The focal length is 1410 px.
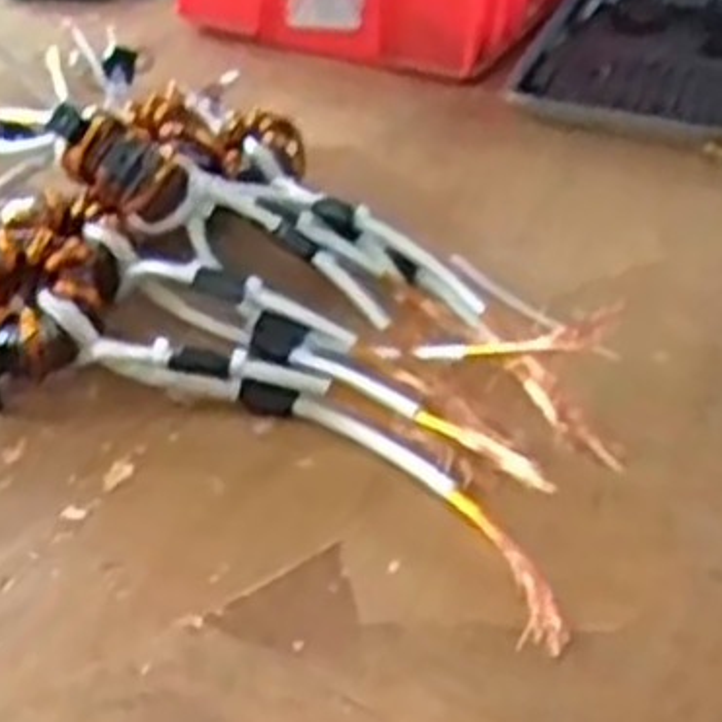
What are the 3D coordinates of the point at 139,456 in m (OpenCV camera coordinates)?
(-0.109, 0.047, 0.689)

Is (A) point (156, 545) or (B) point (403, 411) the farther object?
(B) point (403, 411)

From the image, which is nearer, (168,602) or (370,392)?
(168,602)

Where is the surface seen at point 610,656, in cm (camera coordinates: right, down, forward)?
(10.4, 12.3, 59.4)

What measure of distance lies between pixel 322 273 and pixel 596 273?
0.230 meters

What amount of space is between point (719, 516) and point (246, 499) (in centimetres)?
23.3

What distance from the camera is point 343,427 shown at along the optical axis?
720 mm

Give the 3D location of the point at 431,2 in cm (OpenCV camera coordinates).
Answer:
(5.6, -29.0, 115.9)

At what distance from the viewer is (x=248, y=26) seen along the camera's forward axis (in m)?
1.224

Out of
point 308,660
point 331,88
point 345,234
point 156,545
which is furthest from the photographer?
point 331,88

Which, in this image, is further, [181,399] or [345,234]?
[345,234]

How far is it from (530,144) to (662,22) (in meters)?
0.368

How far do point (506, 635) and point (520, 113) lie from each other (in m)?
0.622

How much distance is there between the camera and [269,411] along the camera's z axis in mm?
726

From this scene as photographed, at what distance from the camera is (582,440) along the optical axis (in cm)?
73.6

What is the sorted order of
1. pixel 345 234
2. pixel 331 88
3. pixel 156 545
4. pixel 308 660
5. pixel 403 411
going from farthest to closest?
pixel 331 88 → pixel 345 234 → pixel 403 411 → pixel 156 545 → pixel 308 660

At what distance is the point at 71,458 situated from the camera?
0.686 meters

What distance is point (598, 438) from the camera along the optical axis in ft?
2.426

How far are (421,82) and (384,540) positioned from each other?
24.40 inches

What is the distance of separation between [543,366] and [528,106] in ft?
1.420

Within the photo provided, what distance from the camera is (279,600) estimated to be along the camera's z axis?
24.06 inches

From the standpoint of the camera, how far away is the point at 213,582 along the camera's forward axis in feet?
2.027

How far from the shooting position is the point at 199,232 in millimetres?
815
